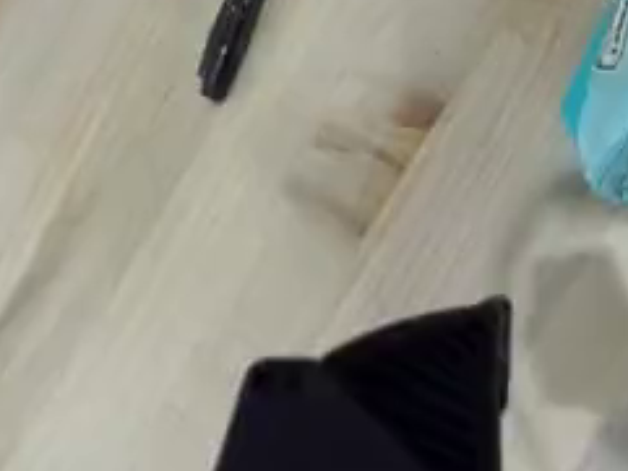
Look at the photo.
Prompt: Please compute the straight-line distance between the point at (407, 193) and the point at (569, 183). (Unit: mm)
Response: 74 mm or so.

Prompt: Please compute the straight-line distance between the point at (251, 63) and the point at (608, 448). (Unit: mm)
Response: 241 mm or so.

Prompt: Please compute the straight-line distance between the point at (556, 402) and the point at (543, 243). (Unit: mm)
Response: 70 mm or so.

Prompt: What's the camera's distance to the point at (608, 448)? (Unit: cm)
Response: Around 39.4 cm.

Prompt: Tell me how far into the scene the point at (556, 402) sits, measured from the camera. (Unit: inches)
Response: It's 15.9 in away.

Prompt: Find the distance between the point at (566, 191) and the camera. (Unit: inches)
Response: 15.8 in.

